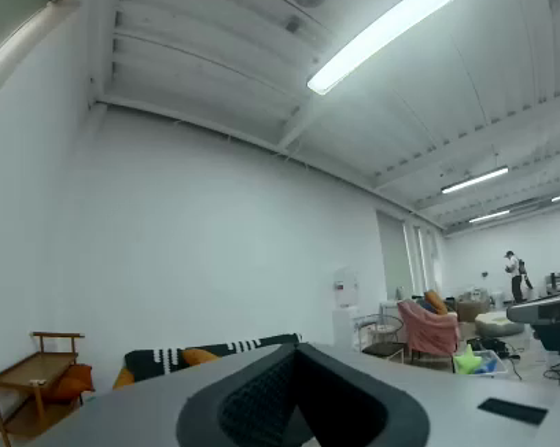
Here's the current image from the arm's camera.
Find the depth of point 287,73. 1.68 meters.
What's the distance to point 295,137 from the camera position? 2.47 meters.
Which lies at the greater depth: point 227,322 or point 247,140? Point 247,140.
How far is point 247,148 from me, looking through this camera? 2.39 meters.
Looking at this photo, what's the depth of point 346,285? 2.32 meters.
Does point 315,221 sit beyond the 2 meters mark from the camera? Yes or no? Yes.
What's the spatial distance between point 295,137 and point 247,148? 0.60 meters.
